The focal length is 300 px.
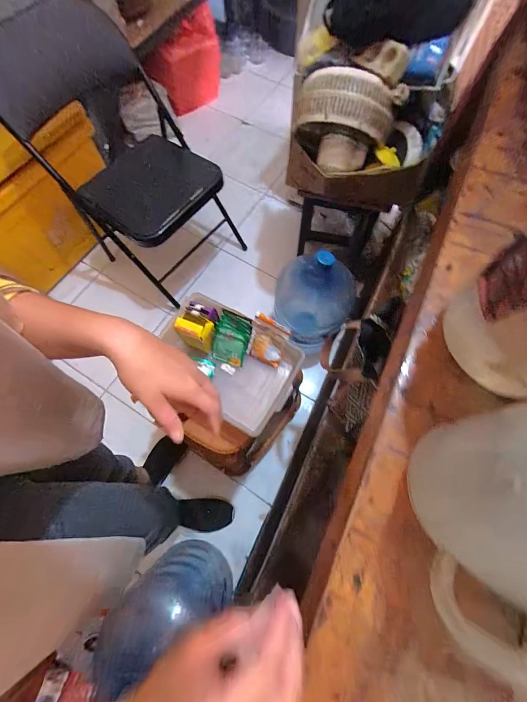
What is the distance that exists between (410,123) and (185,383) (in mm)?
842

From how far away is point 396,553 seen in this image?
0.253m

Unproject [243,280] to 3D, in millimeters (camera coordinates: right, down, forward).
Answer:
(-95, -350, 1449)

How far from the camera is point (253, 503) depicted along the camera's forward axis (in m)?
1.071

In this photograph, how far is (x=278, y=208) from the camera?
1.522 meters

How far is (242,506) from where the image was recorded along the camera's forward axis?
1.070 metres

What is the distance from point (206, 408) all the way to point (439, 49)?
2.621 ft

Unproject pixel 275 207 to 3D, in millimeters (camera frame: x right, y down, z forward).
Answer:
(61, -754, 1529)

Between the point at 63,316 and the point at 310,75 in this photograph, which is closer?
the point at 63,316

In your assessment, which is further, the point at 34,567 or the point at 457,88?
the point at 457,88

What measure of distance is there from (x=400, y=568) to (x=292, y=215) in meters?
1.556

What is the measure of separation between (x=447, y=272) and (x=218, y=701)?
15.78 inches

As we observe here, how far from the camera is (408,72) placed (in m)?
0.580

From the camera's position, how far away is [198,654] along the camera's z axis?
21.2cm

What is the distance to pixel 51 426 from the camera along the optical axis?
0.352 metres

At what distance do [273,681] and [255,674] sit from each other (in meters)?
0.011

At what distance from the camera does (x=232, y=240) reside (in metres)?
1.424

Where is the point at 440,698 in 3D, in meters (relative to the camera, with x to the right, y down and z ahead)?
(0.128, 0.249, 0.221)

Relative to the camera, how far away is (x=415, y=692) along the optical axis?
22.3 cm

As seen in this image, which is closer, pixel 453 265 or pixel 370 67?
pixel 453 265

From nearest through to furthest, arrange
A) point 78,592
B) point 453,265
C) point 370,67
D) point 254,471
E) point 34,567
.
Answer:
point 34,567 < point 78,592 < point 453,265 < point 370,67 < point 254,471

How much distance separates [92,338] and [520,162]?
1.779 feet

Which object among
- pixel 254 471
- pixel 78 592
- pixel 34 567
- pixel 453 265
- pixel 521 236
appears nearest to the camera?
pixel 521 236
